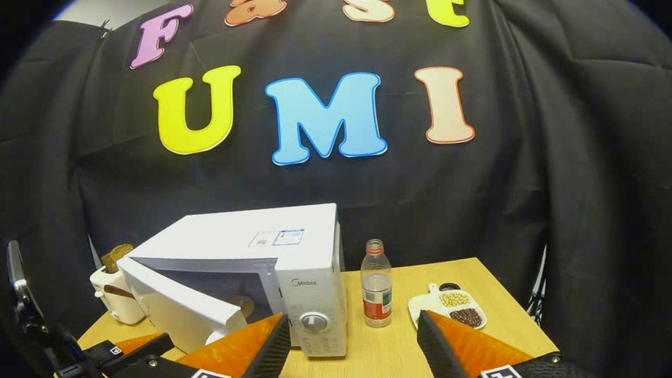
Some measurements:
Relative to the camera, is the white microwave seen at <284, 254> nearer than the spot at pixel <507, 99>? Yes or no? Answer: yes
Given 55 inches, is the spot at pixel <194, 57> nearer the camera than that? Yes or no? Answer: yes
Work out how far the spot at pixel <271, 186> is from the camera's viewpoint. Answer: 29.2 inches
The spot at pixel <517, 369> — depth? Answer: 2.0 inches
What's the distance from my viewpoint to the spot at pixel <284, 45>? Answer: 26.8 inches
